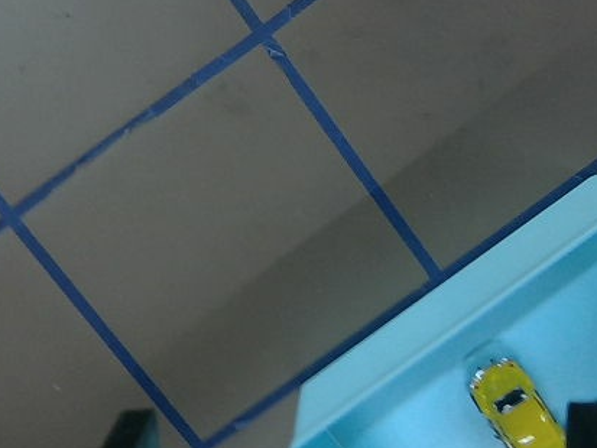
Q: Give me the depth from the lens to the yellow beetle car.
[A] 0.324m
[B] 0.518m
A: [B] 0.518m
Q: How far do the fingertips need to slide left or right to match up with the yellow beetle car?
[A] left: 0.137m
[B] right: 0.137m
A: [B] right: 0.137m
